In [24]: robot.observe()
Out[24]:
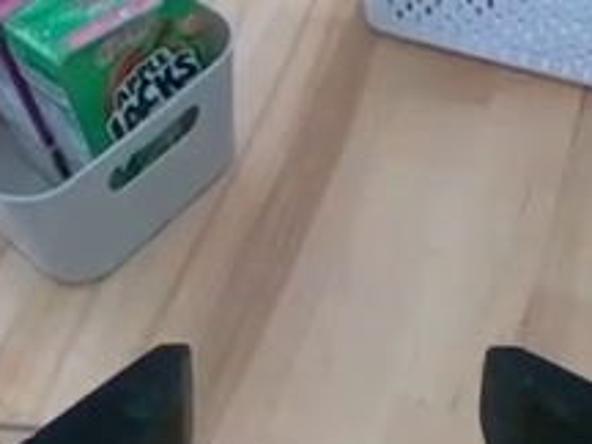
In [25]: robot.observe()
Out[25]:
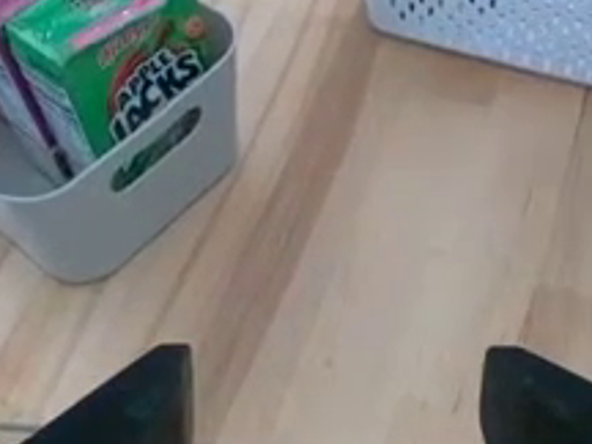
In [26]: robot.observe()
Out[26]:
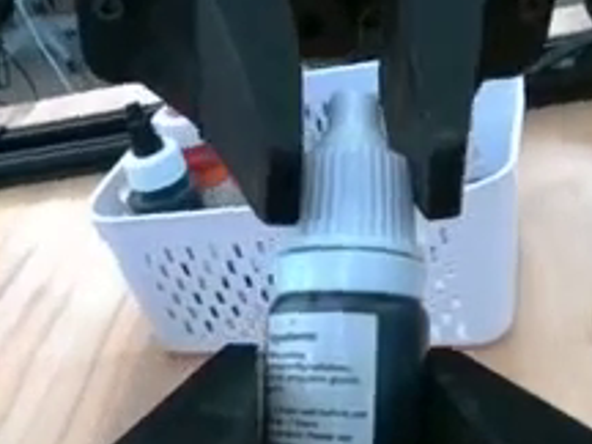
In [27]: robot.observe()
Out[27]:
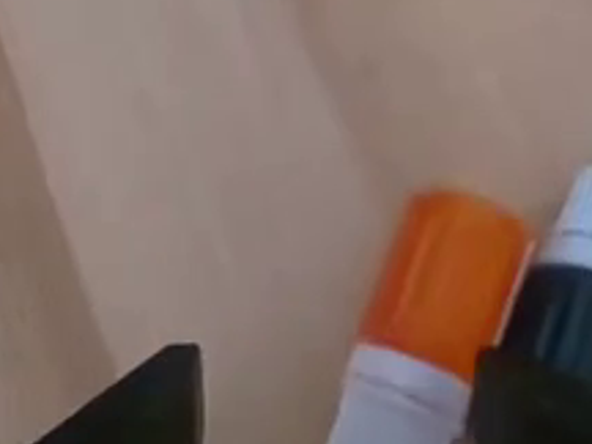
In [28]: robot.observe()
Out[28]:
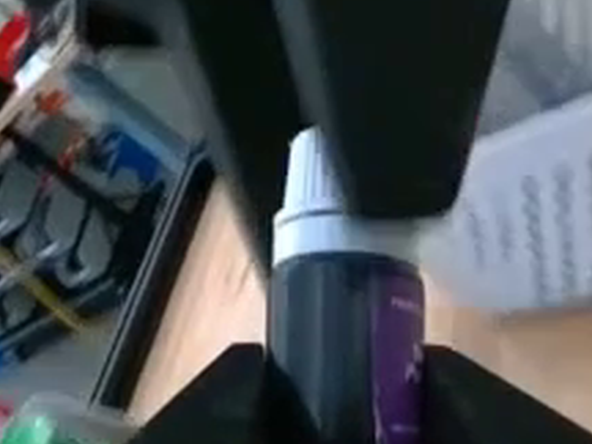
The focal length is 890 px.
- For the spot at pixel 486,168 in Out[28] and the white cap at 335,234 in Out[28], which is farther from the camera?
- the spot at pixel 486,168 in Out[28]
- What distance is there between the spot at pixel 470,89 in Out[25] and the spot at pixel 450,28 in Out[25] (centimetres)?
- 4 cm
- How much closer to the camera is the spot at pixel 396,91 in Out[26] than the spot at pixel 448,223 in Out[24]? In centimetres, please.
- 34 cm
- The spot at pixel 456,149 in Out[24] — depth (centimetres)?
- 48 cm
